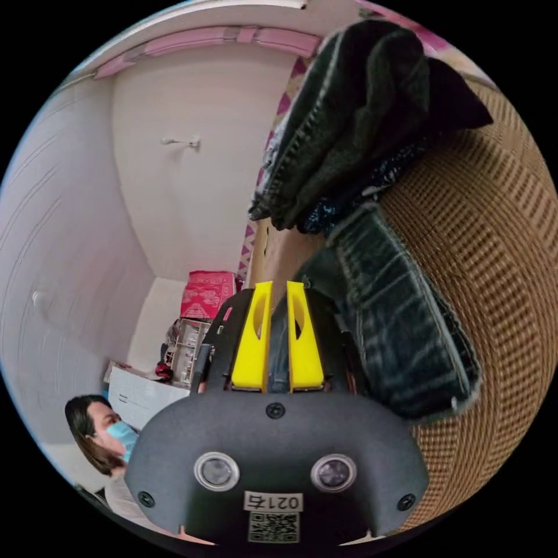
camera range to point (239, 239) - 2.4 m
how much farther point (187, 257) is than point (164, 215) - 0.8 m
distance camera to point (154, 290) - 2.9 m
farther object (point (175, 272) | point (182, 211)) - point (175, 272)
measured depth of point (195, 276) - 3.0 m
